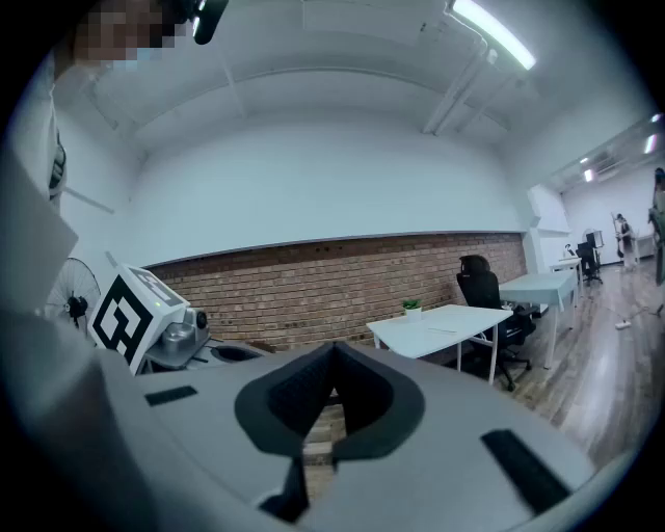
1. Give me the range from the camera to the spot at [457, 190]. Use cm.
about 143 cm
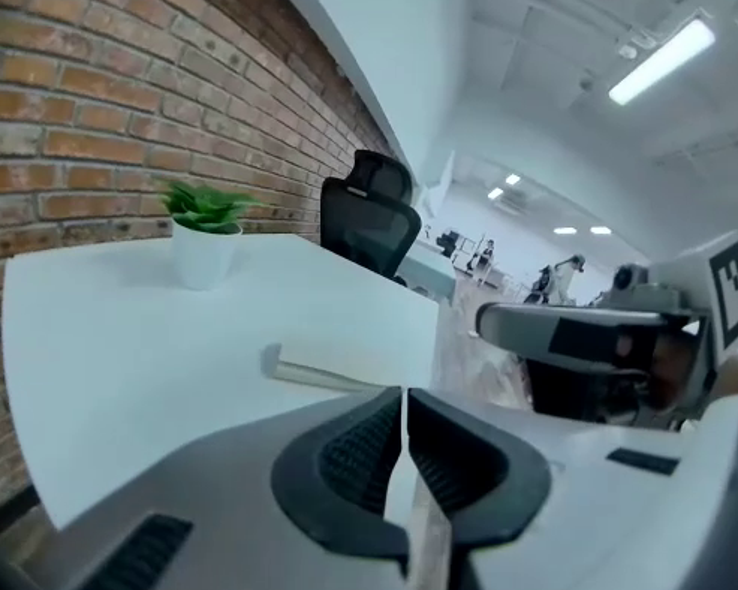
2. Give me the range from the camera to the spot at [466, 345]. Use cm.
about 239 cm
